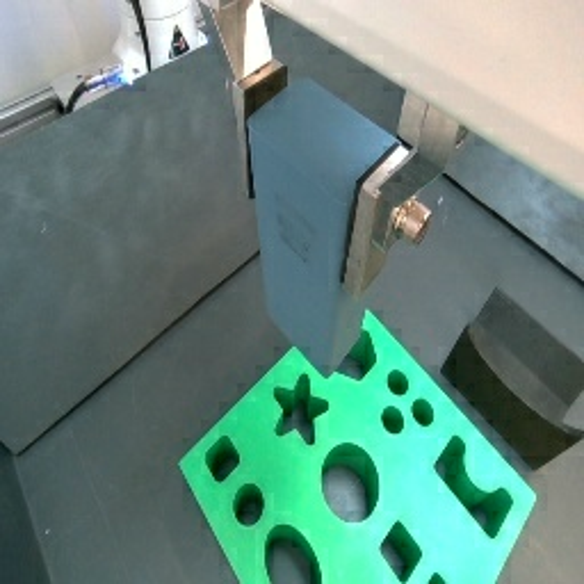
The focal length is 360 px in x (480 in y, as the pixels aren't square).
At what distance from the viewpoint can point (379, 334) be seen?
1.295 feet

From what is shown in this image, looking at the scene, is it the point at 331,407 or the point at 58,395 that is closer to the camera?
the point at 331,407

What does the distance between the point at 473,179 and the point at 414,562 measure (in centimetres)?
46.7

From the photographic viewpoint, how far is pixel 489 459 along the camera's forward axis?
1.093ft

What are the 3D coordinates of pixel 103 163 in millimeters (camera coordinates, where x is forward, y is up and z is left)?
(428, 119, 219)

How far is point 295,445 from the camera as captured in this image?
337mm

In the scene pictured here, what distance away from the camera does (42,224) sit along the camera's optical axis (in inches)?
15.14

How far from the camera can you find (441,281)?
49.3 cm

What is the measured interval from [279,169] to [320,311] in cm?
5.3

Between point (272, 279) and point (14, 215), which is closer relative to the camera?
point (272, 279)

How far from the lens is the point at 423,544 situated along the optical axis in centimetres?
30.0

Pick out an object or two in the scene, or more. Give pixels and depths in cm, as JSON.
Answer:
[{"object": "green board", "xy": [366, 468], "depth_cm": 35.0}]

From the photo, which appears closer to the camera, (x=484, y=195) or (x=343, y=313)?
(x=343, y=313)

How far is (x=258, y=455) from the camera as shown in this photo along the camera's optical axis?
33.3 cm

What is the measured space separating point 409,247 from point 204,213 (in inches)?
11.55

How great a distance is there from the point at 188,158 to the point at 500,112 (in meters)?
0.44

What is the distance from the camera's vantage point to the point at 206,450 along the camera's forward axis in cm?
33.4

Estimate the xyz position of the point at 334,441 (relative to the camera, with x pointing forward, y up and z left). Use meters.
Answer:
(0.340, -0.105, -0.047)
